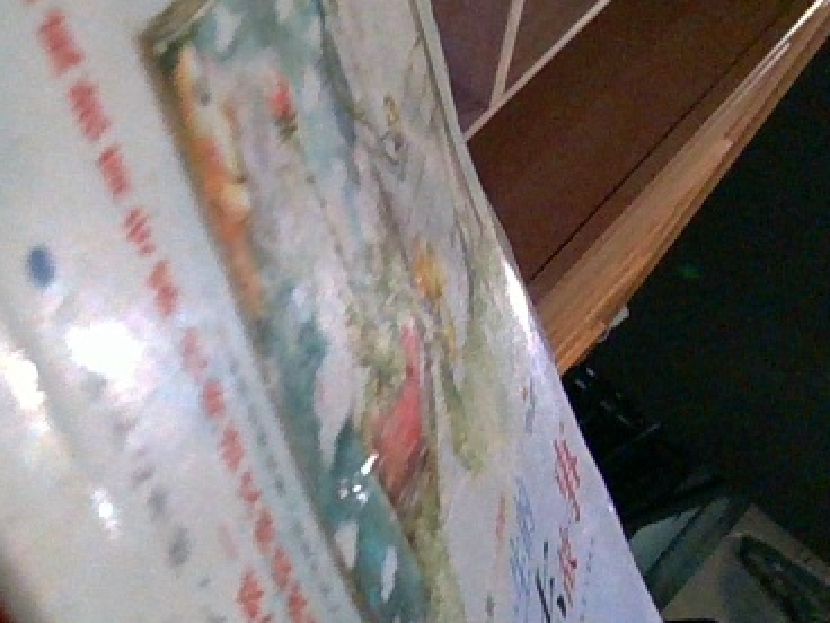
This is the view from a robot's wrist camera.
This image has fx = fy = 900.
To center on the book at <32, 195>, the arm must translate left.
